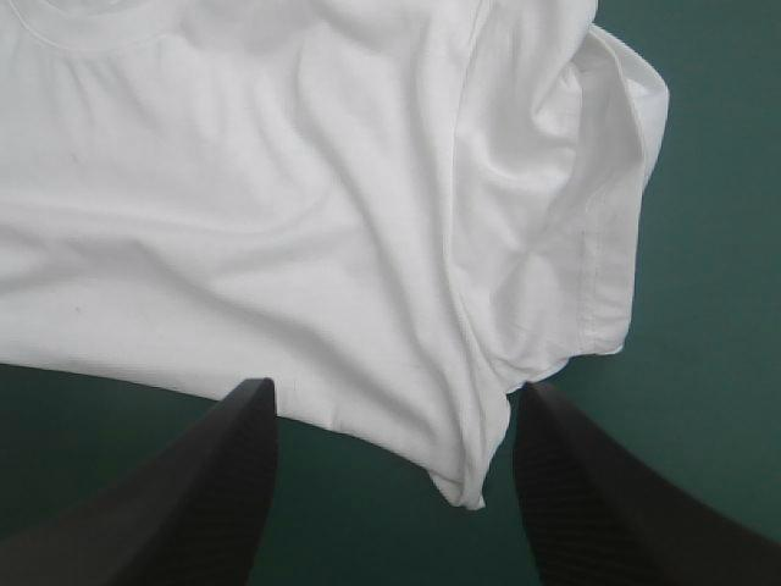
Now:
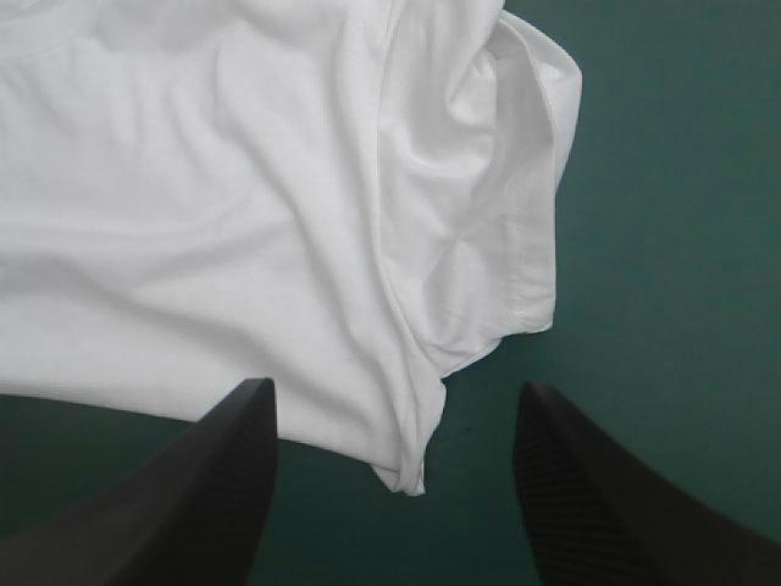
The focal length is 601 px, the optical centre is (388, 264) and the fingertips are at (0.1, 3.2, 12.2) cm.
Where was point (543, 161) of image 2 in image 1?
[629, 179]
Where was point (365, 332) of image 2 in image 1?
[431, 340]
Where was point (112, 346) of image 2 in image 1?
[186, 333]
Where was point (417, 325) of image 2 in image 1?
[485, 337]
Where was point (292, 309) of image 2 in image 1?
[361, 311]
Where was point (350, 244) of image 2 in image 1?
[420, 251]
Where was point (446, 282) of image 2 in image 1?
[516, 296]
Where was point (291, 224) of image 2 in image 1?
[363, 227]
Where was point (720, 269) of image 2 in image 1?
out of view
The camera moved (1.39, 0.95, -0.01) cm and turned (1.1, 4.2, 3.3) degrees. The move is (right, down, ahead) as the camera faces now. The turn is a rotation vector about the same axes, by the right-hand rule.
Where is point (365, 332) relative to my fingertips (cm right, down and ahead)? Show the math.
Match in image 1: (431, 340)
Lens distortion: small
With the camera's turn undone = (431, 340) rotated by (-1.1, -4.2, -3.3) degrees = (392, 350)
Disparity in x = 392 - 365 = 27 px
Pixels from centre = 392 - 388 = 4 px
Depth = (focal length * move right - pixels from centre * move ahead) / disparity = (601 * 1.39 - 4 * (-0.01)) / 27 = (835.39 - (-0.04)) / 27 = 835.43 / 27 = 30.9 cm
Right of the camera = (x - centre x) * depth / focal length = (365 - 388) * 30.9 / 601 = -1.2 cm
Down from the camera = (y - centre y) * depth / focal length = (332 - 264) * 30.9 / 601 = 3.5 cm
From the fingertips = (right, down, depth) - fingertips = (-1.2, 3.5, 30.9) - (0.1, 3.2, 12.2) = (-1.3, 0.3, 18.7) cm
Between the fingers? no
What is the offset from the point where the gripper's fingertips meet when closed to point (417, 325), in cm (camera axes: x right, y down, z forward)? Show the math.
Match in image 1: (485, 337)
Lens distortion: small
With the camera's turn undone = (485, 337) rotated by (-1.1, -4.2, -3.3) degrees = (445, 344)
Disparity in x = 445 - 417 = 28 px
Pixels from centre = 445 - 388 = 57 px
Depth = (focal length * move right - pixels from centre * move ahead) / disparity = (601 * 1.39 - 57 * (-0.01)) / 28 = (835.39 - (-0.57)) / 28 = 835.96 / 28 = 29.9 cm
Right of the camera = (x - centre x) * depth / focal length = (417 - 388) * 29.9 / 601 = 1.4 cm
Down from the camera = (y - centre y) * depth / focal length = (325 - 264) * 29.9 / 601 = 3.0 cm
From the fingertips = (right, down, depth) - fingertips = (1.4, 3.0, 29.9) - (0.1, 3.2, 12.2) = (1.3, -0.2, 17.7) cm
Between the fingers? no
